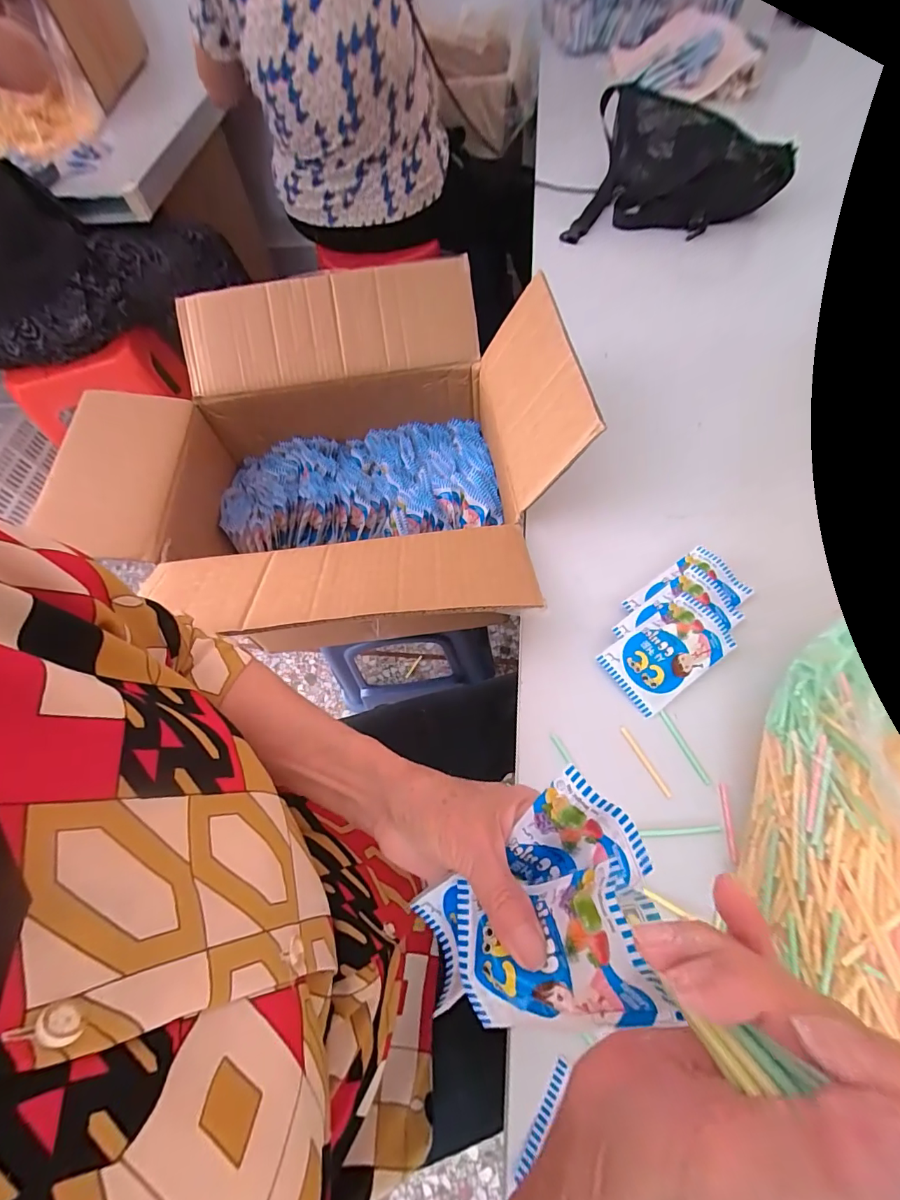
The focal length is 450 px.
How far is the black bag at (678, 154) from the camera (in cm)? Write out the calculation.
Endpoints: (561, 241), (794, 147)
Physical span: about 37.5 cm
Span in pixels = sqrt((794 - 561)^2 + (241 - 147)^2) = 251 px
Distance = focal length * physical span / span in pixels = 450 * 37.5 / 251 = 67.2 cm
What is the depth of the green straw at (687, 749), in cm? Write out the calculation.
Endpoints: (661, 711), (709, 785)
Physical span: about 7.2 cm
Span in pixels = sqrt((709 - 661)^2 + (785 - 711)^2) = 88 px
Distance = focal length * physical span / span in pixels = 450 * 7.2 / 88 = 36.8 cm
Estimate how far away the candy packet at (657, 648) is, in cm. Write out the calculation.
Endpoints: (622, 691), (718, 608)
Physical span: about 11.1 cm
Span in pixels = sqrt((718 - 622)^2 + (691 - 608)^2) = 127 px
Distance = focal length * physical span / span in pixels = 450 * 11.1 / 127 = 39.3 cm
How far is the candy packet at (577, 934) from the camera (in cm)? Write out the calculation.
Endpoints: (463, 989), (667, 990)
Physical span: about 9.0 cm
Span in pixels = sqrt((667 - 463)^2 + (990 - 989)^2) = 204 px
Distance = focal length * physical span / span in pixels = 450 * 9.0 / 204 = 19.9 cm
